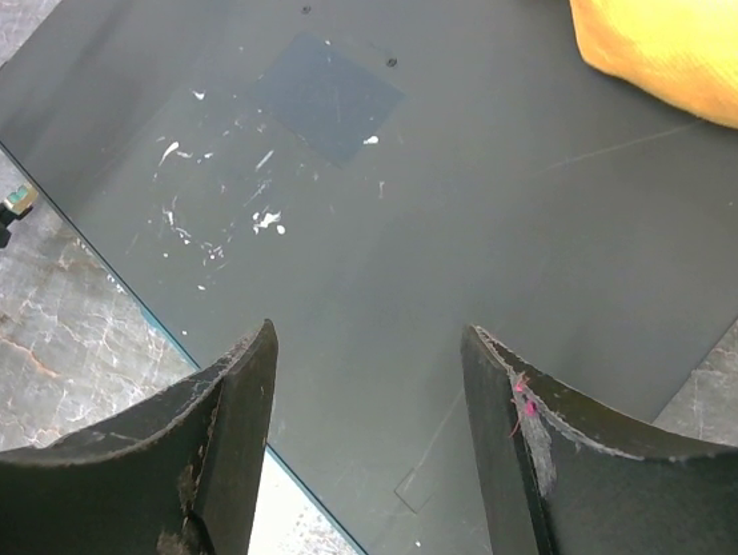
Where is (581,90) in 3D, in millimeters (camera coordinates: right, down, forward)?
(100, -88, 241)

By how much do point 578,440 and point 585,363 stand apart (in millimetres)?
155

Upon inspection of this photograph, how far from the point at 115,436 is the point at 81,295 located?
1.019 ft

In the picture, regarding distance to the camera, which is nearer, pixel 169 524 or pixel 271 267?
pixel 169 524

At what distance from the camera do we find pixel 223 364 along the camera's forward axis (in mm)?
114

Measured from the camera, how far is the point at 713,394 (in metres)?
0.235

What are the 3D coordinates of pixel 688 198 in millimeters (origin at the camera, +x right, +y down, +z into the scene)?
(136, -34, 217)

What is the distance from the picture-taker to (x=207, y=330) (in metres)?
0.266

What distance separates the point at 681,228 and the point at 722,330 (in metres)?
0.044

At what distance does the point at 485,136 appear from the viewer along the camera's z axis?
249mm

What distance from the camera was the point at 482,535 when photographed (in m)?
0.209

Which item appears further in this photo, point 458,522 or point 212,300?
point 212,300

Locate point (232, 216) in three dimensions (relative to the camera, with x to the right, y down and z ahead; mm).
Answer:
(-73, -32, 278)

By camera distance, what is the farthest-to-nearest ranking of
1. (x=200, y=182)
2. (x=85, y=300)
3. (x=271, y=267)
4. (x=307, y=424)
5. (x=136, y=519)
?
(x=85, y=300) > (x=200, y=182) > (x=271, y=267) > (x=307, y=424) > (x=136, y=519)

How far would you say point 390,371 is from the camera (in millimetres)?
235

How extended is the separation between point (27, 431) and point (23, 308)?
0.083 m

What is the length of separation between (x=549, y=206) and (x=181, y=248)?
7.47 inches

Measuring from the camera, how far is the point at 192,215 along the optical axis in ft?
0.936

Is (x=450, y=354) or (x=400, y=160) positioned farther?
(x=400, y=160)

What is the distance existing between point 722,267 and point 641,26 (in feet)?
0.330

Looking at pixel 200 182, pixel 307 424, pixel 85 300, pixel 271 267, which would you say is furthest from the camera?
pixel 85 300

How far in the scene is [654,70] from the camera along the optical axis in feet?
0.648

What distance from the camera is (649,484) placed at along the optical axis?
4.9 cm
